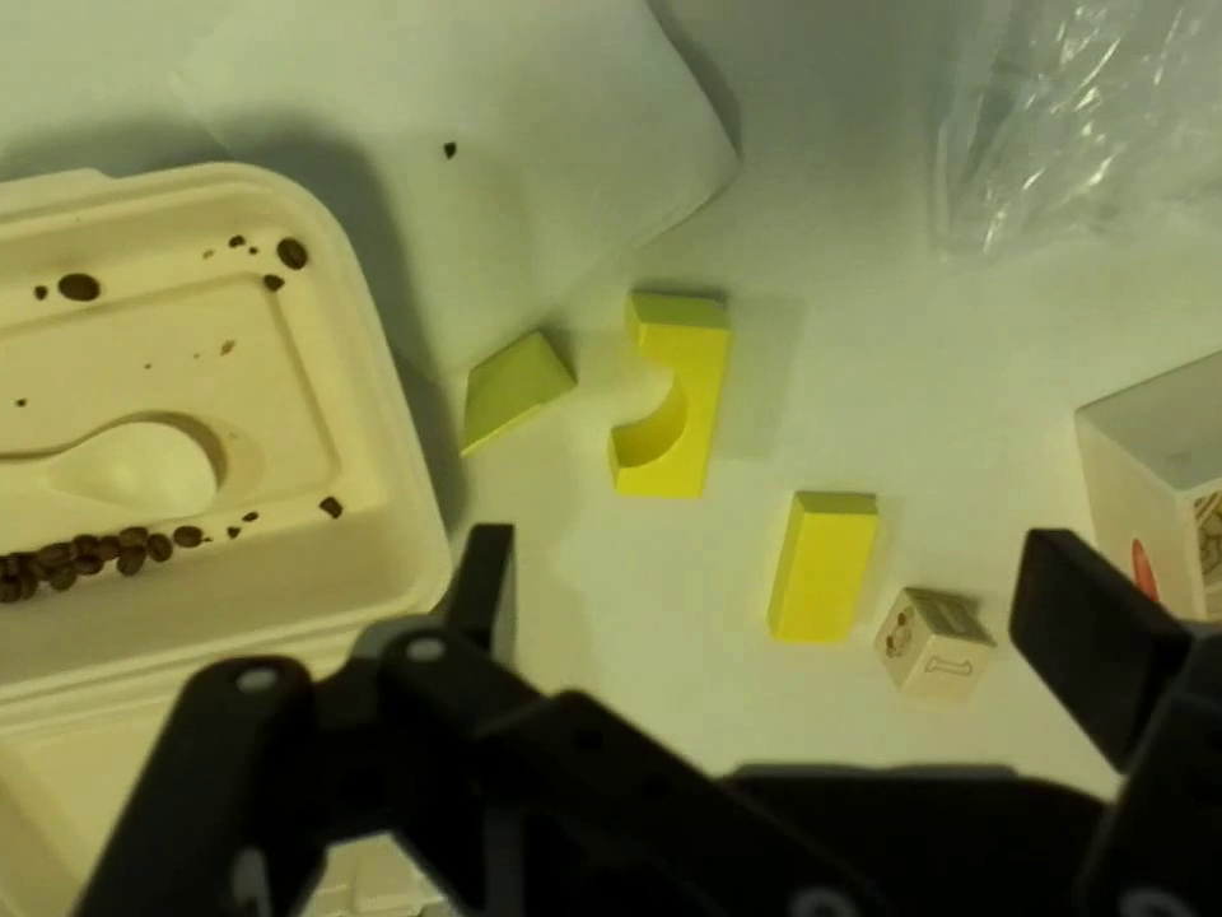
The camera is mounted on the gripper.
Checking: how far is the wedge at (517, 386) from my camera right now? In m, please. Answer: 0.289 metres
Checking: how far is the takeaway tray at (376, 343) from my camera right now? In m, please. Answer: 0.265 metres
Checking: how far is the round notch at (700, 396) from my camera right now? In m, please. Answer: 0.300 metres
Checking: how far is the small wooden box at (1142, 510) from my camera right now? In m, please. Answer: 0.321 metres
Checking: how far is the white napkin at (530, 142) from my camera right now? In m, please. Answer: 0.283 metres
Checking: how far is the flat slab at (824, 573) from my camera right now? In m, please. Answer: 0.351 metres
